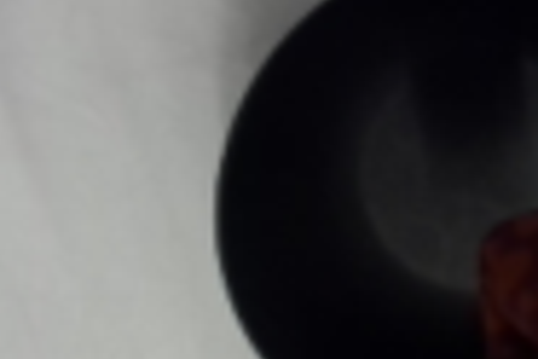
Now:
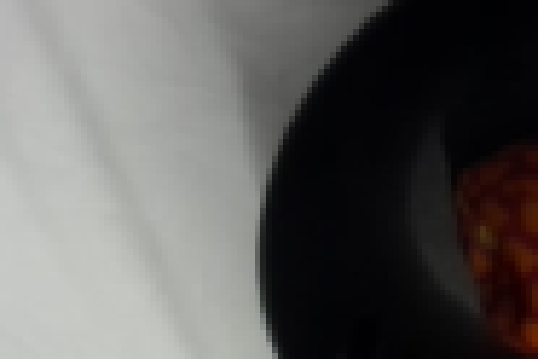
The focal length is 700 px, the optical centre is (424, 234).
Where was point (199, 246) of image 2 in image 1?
[168, 188]
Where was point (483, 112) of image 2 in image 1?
[432, 92]
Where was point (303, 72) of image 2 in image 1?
[275, 39]
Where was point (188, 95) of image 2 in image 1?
[169, 50]
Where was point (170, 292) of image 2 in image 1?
[139, 227]
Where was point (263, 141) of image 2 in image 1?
[234, 98]
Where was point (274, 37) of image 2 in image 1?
[252, 5]
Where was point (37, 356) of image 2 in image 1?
[12, 275]
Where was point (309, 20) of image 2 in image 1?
out of view
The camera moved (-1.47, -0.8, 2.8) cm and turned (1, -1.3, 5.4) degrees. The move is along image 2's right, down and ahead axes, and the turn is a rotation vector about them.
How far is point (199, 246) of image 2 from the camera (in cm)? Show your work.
Match in image 1: (168, 188)
Lens distortion: small
Corrected for the turn = (168, 188) rotated by (-1, 1.3, -5.4) degrees = (183, 224)
Parallax in y = 224 - 246 = -22 px
Pixels from centre = 224 - 234 = -10 px
Depth = (focal length * move down - pixels from centre * move ahead) / parallax = (700 * (-0.8) - (-10) * 2.8) / (-22) = (-560 - (-28)) / (-22) = -532 / (-22) = 24.2 cm
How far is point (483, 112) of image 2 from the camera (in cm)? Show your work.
Match in image 1: (432, 92)
Lens distortion: small
Corrected for the turn = (432, 92) rotated by (-1, 1.3, -5.4) degrees = (435, 104)
Parallax in x = 435 - 483 = -48 px
Pixels from centre = 435 - 424 = 11 px
Depth = (focal length * move right - pixels from centre * move ahead) / parallax = (700 * (-1.47) - 11 * 2.8) / (-48) = (-1029 - 30.8) / (-48) = -1059.8 / (-48) = 22.1 cm
